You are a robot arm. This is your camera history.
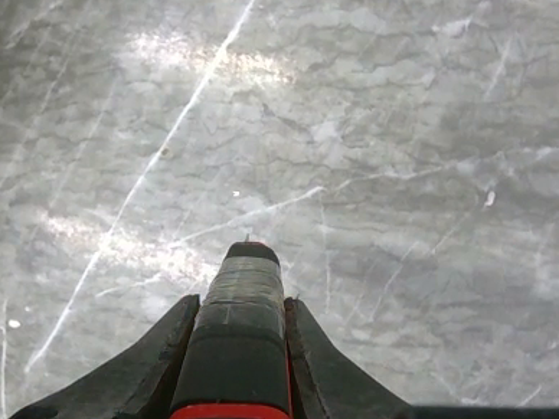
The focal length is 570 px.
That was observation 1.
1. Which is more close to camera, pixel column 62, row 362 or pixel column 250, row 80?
pixel column 250, row 80
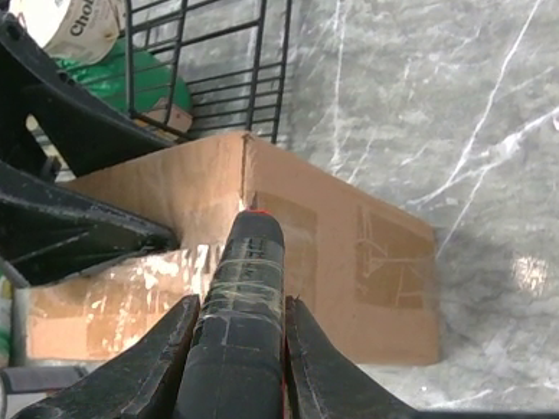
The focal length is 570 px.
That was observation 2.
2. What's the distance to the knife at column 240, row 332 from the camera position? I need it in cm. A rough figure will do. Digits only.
11
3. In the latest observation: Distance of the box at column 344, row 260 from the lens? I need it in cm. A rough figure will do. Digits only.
31
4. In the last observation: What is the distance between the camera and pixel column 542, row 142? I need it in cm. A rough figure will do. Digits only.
39
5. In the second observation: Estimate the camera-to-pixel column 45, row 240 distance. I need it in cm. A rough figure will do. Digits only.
27
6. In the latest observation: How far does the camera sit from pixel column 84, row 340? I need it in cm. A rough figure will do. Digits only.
29
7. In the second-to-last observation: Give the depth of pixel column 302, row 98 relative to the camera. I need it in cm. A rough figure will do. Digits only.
29
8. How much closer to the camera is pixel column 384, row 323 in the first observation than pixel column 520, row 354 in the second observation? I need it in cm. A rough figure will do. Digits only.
7
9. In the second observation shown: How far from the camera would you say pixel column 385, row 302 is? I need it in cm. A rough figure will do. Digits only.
34
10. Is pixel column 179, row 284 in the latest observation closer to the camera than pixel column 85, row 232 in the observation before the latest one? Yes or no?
yes
